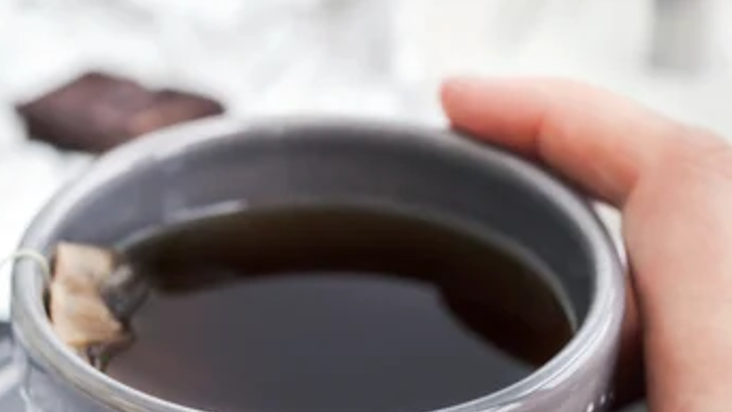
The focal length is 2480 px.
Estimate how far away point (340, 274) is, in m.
0.460
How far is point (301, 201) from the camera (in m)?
0.460
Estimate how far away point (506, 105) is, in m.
0.460
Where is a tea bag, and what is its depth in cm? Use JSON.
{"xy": [84, 299], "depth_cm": 41.8}
